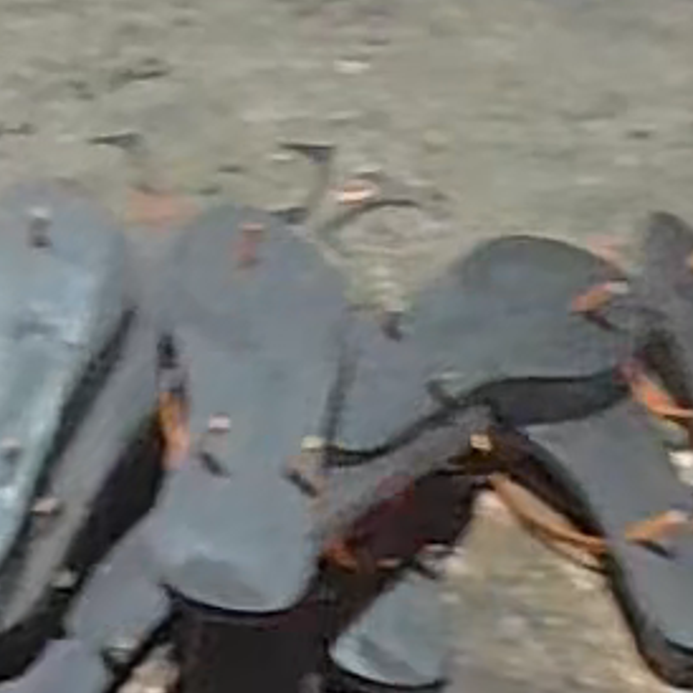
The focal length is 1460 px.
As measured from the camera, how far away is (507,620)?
757mm

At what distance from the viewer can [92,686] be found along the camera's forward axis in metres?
0.71

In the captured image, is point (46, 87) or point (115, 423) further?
point (46, 87)

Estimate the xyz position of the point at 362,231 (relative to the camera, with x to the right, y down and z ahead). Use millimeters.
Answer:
(11, -77, 976)

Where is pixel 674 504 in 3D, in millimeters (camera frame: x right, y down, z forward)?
(166, 80, 762)

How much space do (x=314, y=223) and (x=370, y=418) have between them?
29.8cm

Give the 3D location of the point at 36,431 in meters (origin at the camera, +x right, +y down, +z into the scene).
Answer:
(-0.147, 0.040, 0.686)

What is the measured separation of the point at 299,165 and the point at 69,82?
0.21m

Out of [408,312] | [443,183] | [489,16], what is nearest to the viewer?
[408,312]

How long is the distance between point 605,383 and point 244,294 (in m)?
0.24

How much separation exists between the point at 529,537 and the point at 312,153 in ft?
1.19

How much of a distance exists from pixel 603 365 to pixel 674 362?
0.04 metres

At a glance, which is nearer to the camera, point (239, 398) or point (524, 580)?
point (239, 398)

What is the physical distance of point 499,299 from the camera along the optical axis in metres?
0.79

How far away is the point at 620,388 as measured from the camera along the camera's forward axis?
0.84m

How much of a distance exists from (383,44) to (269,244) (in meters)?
0.41

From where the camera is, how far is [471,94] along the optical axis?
1.06 meters

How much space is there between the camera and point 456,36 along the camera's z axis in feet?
3.63

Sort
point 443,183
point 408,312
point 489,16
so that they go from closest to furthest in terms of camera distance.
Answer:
point 408,312 < point 443,183 < point 489,16

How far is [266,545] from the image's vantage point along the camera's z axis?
625 mm

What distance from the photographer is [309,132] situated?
105.4 centimetres

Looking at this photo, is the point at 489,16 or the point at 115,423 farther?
the point at 489,16

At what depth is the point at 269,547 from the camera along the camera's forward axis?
0.62m
